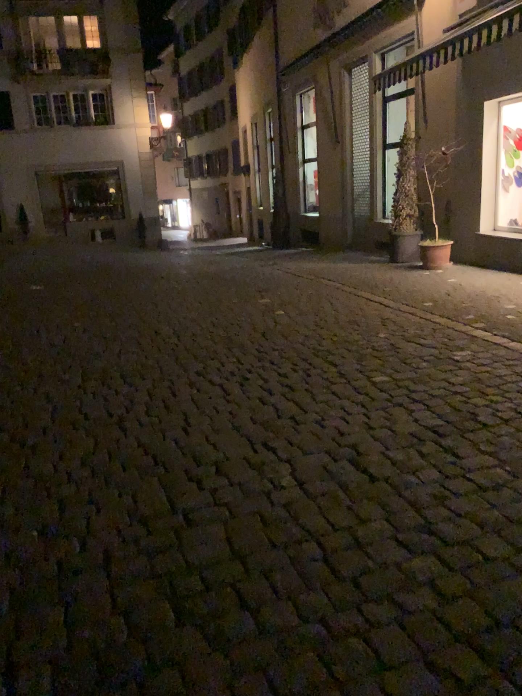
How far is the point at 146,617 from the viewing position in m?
1.84

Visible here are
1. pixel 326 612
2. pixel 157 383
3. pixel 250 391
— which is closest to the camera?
pixel 326 612

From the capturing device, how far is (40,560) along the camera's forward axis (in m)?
2.16

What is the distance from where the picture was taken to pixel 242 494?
8.43ft

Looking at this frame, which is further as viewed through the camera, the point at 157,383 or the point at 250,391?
the point at 157,383

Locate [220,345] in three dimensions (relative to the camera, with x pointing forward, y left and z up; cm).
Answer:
(495, 34, -4)

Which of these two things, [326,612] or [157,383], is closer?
[326,612]

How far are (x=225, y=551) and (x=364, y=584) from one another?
529 mm

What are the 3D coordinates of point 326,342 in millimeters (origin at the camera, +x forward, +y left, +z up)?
(4906, -563, -19)

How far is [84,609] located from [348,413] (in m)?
1.93

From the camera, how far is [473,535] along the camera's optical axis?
218 centimetres

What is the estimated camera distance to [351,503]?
96.3 inches

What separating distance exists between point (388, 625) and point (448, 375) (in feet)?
8.24

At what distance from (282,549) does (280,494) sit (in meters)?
0.40

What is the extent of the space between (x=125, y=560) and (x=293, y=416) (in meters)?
1.49

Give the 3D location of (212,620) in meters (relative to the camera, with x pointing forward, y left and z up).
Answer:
(1.81, 0.15, -0.88)

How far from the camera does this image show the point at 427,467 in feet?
8.87

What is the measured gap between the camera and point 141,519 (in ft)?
7.93

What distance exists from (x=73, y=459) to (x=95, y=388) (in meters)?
1.09

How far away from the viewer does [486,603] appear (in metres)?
1.82

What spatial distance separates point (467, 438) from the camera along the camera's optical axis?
9.82ft

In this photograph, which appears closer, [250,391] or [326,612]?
[326,612]

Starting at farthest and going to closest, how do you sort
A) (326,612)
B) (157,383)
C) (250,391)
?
(157,383)
(250,391)
(326,612)
